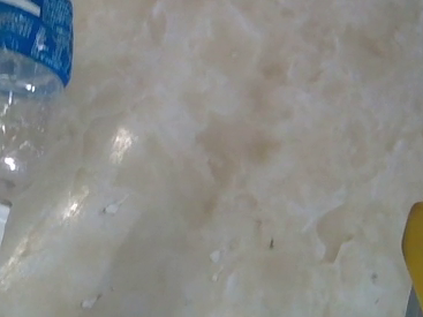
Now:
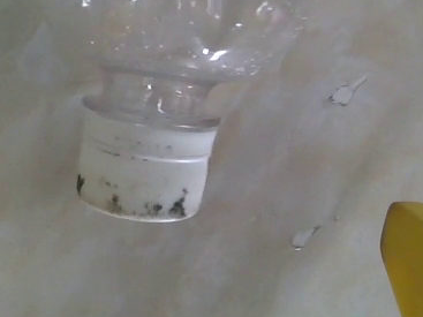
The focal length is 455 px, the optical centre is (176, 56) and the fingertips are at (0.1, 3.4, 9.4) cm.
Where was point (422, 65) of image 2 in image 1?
[163, 189]
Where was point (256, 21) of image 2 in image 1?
[22, 150]
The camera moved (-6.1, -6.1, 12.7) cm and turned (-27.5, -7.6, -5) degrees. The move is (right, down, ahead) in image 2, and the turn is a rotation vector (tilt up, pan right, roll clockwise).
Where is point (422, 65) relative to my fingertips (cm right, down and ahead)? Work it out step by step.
Match in image 1: (163, 189)
Lens distortion: small
Without the rotation = (163, 189) rotated by (27.5, 7.6, 5) degrees = (223, -33)
Shift in x = 223 - 422 = -199 px
Pixels from centre = 223 - 176 = 47 px
Depth = (focal length * move right - pixels from centre * move ahead) / shift = (455 * (-6.1) - 47 * 12.7) / (-199) = (-2775.5 - 596.9) / (-199) = -3372.4 / (-199) = 16.9 cm
Right of the camera = (x - centre x) * depth / focal length = (422 - 176) * 16.9 / 455 = 9.1 cm
Down from the camera = (y - centre y) * depth / focal length = (65 - 56) * 16.9 / 455 = 0.3 cm
Offset = (right, down, depth) - fingertips = (9.1, 0.3, 16.9) - (0.1, 3.4, 9.4) = (9.0, -3.1, 7.5) cm
Would closing now pinch that exact spot? no
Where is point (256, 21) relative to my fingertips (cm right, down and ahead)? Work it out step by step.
Match in image 1: (22, 150)
Lens distortion: small
Without the rotation = (22, 150) rotated by (27.5, 7.6, 5) degrees = (87, -84)
Shift in x = 87 - 256 = -169 px
Pixels from centre = 87 - 176 = -89 px
Depth = (focal length * move right - pixels from centre * move ahead) / shift = (455 * (-6.1) - (-89) * 12.7) / (-169) = (-2775.5 - (-1130.3)) / (-169) = -1645.2 / (-169) = 9.7 cm
Right of the camera = (x - centre x) * depth / focal length = (256 - 176) * 9.7 / 455 = 1.7 cm
Down from the camera = (y - centre y) * depth / focal length = (21 - 56) * 9.7 / 455 = -0.7 cm
Offset = (right, down, depth) - fingertips = (1.7, -0.7, 9.7) - (0.1, 3.4, 9.4) = (1.6, -4.1, 0.3) cm
Would closing now pinch that exact spot? no
